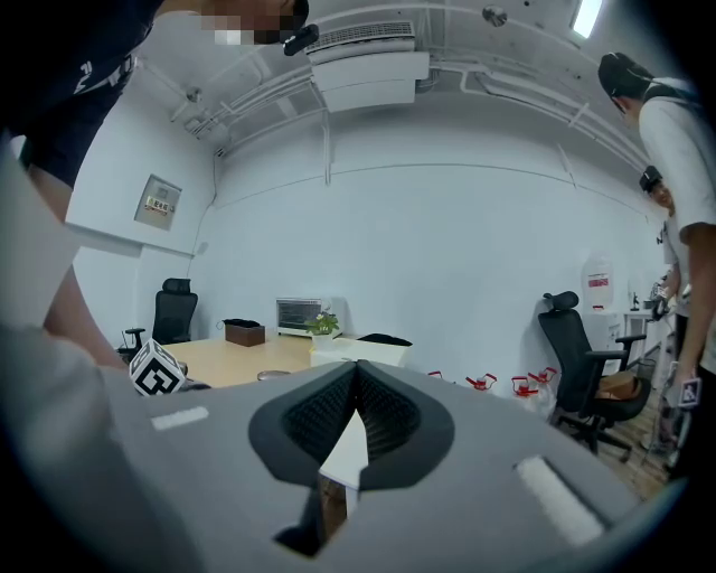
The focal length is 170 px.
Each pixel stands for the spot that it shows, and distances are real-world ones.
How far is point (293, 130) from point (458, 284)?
7.878 feet

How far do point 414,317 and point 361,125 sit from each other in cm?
189.1

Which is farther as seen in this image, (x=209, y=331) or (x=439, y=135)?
(x=209, y=331)

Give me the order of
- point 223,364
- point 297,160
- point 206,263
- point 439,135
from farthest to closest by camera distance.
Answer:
point 206,263, point 297,160, point 439,135, point 223,364

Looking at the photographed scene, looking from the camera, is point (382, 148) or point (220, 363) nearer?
point (220, 363)

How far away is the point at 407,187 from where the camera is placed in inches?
47.67

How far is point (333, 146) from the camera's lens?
1.41m

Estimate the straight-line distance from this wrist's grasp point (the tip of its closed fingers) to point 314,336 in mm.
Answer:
525

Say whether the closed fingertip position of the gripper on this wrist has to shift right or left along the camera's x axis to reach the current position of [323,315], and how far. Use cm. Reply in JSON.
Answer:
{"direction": "left", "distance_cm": 12.1}

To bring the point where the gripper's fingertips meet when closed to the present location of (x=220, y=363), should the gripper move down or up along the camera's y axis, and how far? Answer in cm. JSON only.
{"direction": "down", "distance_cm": 25.6}

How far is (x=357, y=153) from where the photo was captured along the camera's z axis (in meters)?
1.34

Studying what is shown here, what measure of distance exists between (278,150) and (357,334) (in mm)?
2148

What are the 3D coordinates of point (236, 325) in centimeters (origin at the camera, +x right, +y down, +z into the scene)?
(-69.3, 24.6, 82.3)

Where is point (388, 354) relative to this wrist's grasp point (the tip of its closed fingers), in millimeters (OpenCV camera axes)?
(112, 204, 462)

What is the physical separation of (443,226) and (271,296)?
1.50m

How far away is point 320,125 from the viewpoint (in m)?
1.40

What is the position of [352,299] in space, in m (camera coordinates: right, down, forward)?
(-0.045, 0.128, 1.225)

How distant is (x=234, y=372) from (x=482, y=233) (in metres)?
1.60

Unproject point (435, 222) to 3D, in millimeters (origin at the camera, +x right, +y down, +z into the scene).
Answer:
(561, -437, 1141)

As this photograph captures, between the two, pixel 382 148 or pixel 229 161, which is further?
pixel 229 161

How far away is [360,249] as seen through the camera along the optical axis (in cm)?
124.8

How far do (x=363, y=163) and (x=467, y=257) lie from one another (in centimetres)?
116.0

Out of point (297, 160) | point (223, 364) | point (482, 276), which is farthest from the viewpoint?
point (297, 160)

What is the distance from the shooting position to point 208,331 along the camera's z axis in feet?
5.15

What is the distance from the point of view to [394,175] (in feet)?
4.08

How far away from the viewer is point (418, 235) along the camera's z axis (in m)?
1.16

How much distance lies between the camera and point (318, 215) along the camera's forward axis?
1.35 metres
